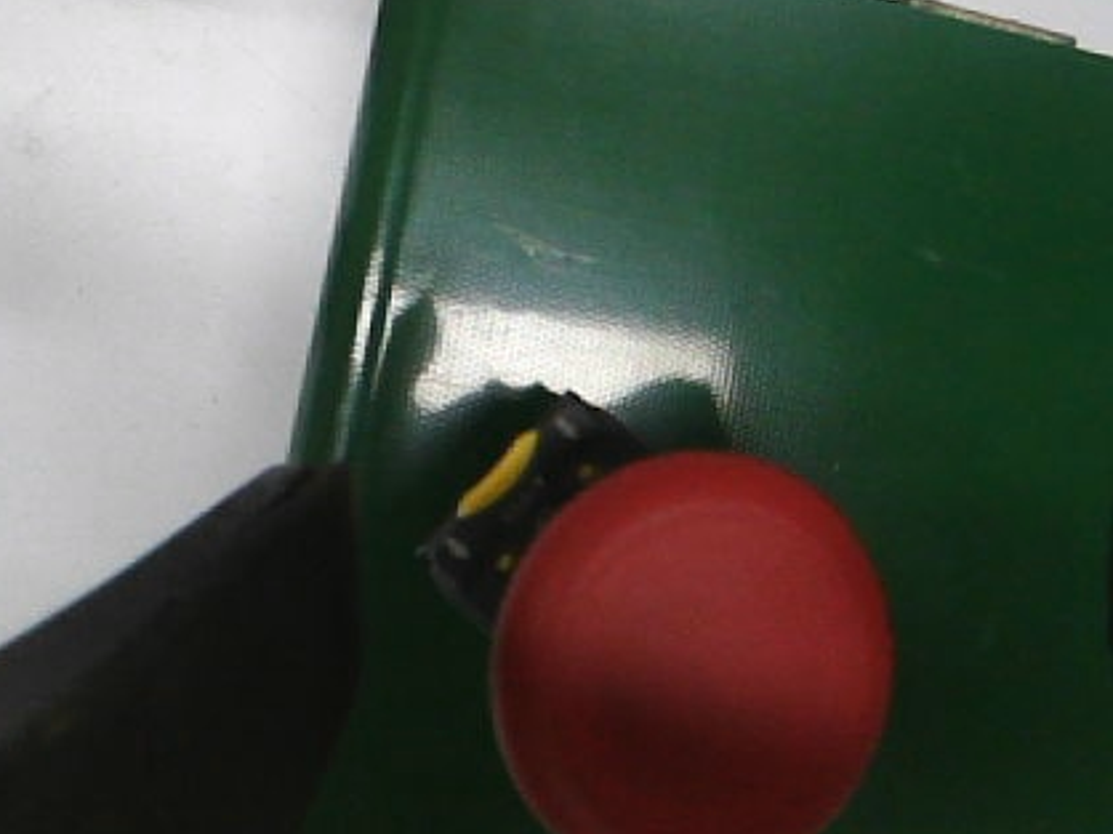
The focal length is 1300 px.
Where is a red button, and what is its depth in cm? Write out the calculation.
Location: (693, 664)
Edges: (517, 786), (815, 488)
Size in the image = √((815 - 517)² + (786 - 488)²) = 421 px
Actual size ≈ 4.0 cm
Distance from the camera = focal length × actual size / size in the image = 1300 × 4.0 / 421 = 12.4 cm
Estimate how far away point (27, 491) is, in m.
0.23
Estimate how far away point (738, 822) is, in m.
0.12
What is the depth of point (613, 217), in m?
0.20
